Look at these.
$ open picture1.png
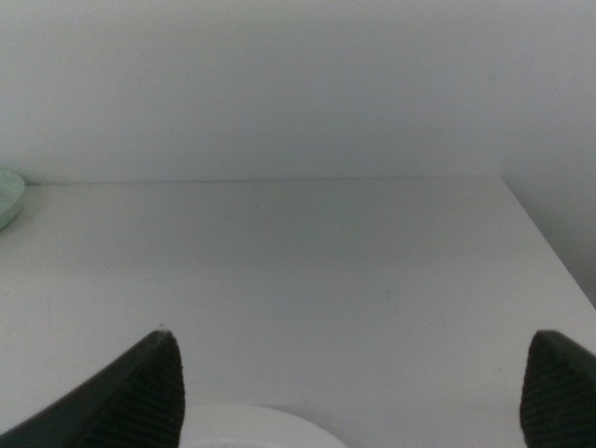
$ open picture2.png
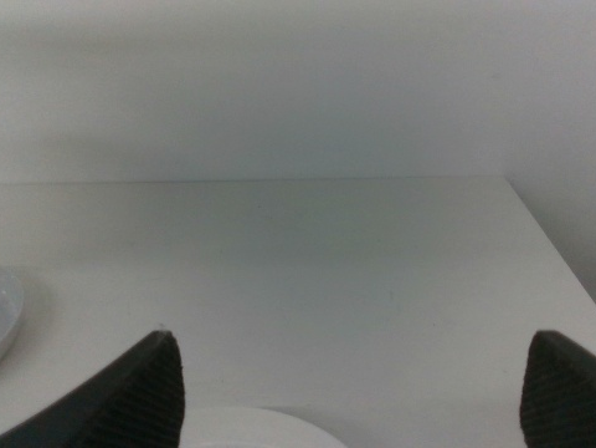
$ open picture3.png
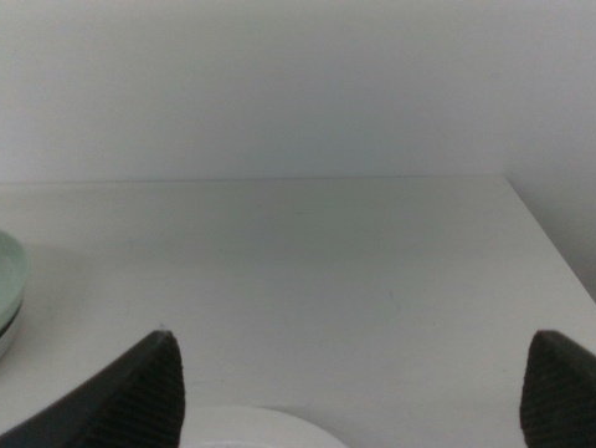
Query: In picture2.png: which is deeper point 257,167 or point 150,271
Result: Point 257,167
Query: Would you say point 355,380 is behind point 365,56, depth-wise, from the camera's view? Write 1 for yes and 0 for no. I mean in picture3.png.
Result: 0
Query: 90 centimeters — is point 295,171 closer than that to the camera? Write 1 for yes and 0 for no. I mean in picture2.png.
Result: 1
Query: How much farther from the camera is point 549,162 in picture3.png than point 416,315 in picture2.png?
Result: 21.2 centimeters
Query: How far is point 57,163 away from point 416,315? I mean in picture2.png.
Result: 44.6 centimeters
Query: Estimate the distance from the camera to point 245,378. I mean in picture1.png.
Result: 35.9 centimeters
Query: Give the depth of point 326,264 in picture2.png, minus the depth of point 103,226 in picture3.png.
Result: -7.6 centimeters
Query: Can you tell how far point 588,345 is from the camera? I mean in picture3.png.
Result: 37.5 centimeters
